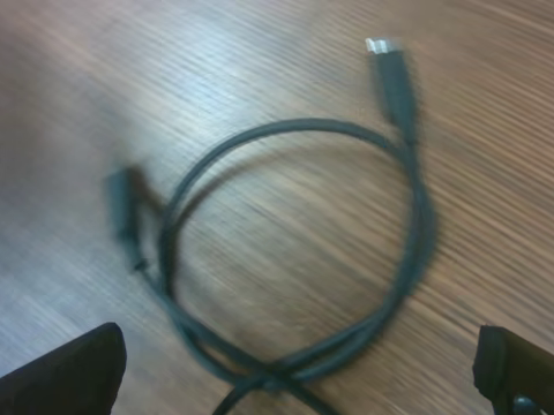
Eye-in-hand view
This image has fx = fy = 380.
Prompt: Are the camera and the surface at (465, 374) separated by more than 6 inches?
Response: No

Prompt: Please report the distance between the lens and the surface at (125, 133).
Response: Estimated at 0.156 metres.

